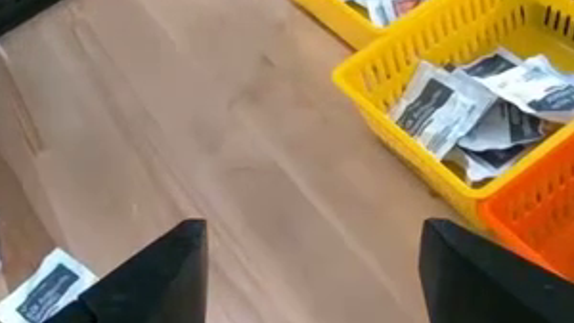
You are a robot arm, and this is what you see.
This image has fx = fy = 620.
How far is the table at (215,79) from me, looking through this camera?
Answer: Approx. 44.3 centimeters.
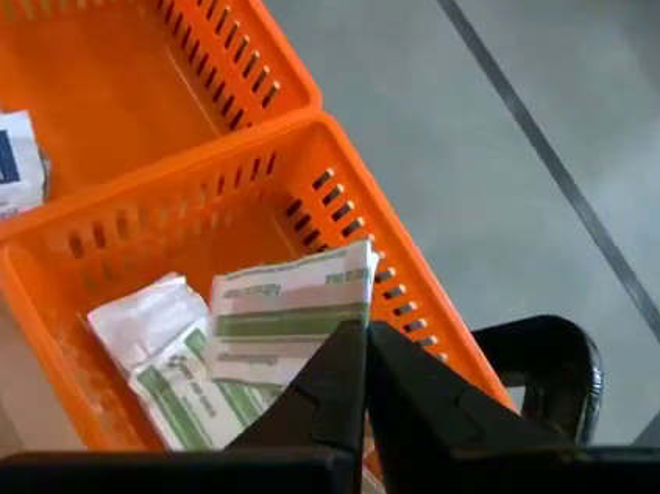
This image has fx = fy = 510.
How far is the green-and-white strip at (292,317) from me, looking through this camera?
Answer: Approx. 12.9 centimeters.
